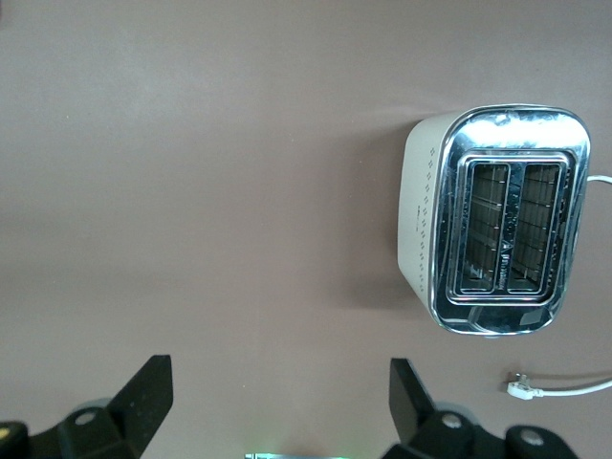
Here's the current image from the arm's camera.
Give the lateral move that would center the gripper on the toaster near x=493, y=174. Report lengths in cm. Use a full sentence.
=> Centering the tool tip on the toaster calls for a sideways translation of 21.1 cm to the right.
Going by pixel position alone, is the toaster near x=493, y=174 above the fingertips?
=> Yes.
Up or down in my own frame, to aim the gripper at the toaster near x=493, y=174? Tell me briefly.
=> It's up.
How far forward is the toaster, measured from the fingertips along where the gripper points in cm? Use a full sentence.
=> The approach-axis offset between the TCP and the toaster is 24.0 cm.
